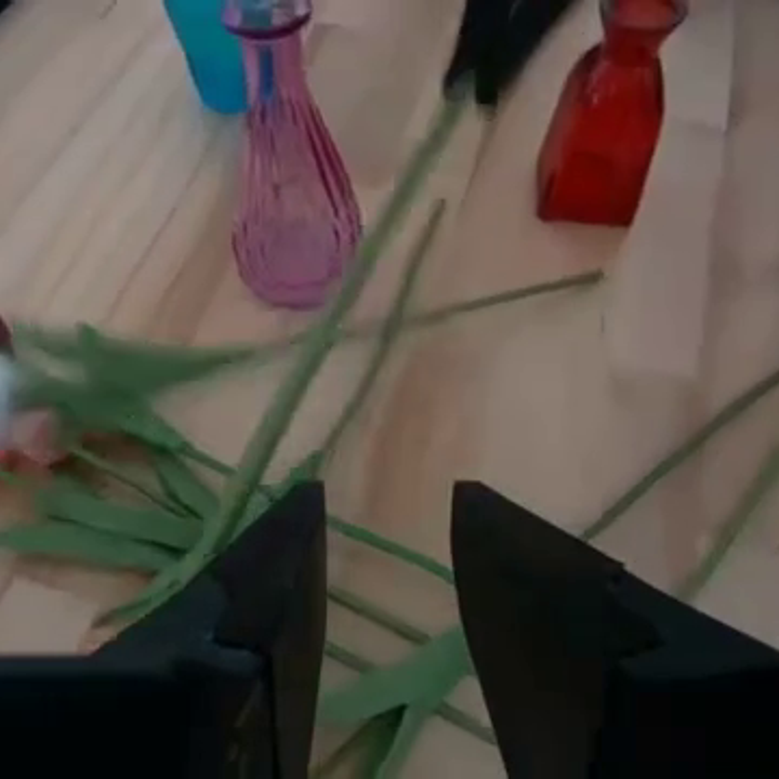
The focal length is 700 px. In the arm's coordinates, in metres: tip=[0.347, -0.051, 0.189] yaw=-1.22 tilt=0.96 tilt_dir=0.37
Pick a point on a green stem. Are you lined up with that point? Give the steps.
Green stem: pixel (754, 392)
Spot straight below the gripper: (371, 733)
Offset right in the picture: about 0.184 m
Offset up in the picture: about 0.143 m
Picture right, in the arm's axes = (cos(yaw), sin(yaw)) = (cos(-1.22), sin(-1.22)) = (0.344, -0.939)
Picture up, in the arm's axes = (-sin(yaw), cos(yaw)) = (0.939, 0.344)
Move = offset right * picture right + offset up * picture up = 0.184 * (0.344, -0.939) + 0.143 * (0.939, 0.344) = (0.198, -0.124) m
New position = tip + move = (0.347, -0.051) + (0.198, -0.124) = (0.545, -0.175) m
Distance to move = sqrt(0.198^2 + (-0.124)^2) = 0.234 m
Lined up (within 0.02 m)? 0.234 >= 0.02, so no
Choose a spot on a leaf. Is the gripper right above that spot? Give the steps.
Leaf: pixel (57, 539)
Spot straight below the gripper: (371, 733)
Offset right in the picture: about -0.135 m
Offset up in the picture: about 0.076 m
Picture right, in the arm's axes = (cos(yaw), sin(yaw)) = (cos(-1.22), sin(-1.22)) = (0.344, -0.939)
Picture up, in the arm's axes = (-sin(yaw), cos(yaw)) = (0.939, 0.344)
Move = offset right * picture right + offset up * picture up = -0.135 * (0.344, -0.939) + 0.076 * (0.939, 0.344) = (0.025, 0.153) m
New position = tip + move = (0.347, -0.051) + (0.025, 0.153) = (0.372, 0.102) m
Distance to move = sqrt(0.025^2 + 0.153^2) = 0.155 m
Lined up (within 0.02 m)? 0.155 >= 0.02, so no
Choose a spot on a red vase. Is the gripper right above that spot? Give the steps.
Red vase: pixel (606, 122)
Spot straight below the gripper: (371, 733)
Offset right in the picture: about 0.121 m
Offset up in the picture: about 0.259 m
Picture right, in the arm's axes = (cos(yaw), sin(yaw)) = (cos(-1.22), sin(-1.22)) = (0.344, -0.939)
Picture up, in the arm's axes = (-sin(yaw), cos(yaw)) = (0.939, 0.344)
Move = offset right * picture right + offset up * picture up = 0.121 * (0.344, -0.939) + 0.259 * (0.939, 0.344) = (0.285, -0.025) m
New position = tip + move = (0.347, -0.051) + (0.285, -0.025) = (0.632, -0.076) m
Distance to move = sqrt(0.285^2 + (-0.025)^2) = 0.286 m
Lined up (within 0.02 m)? 0.286 >= 0.02, so no
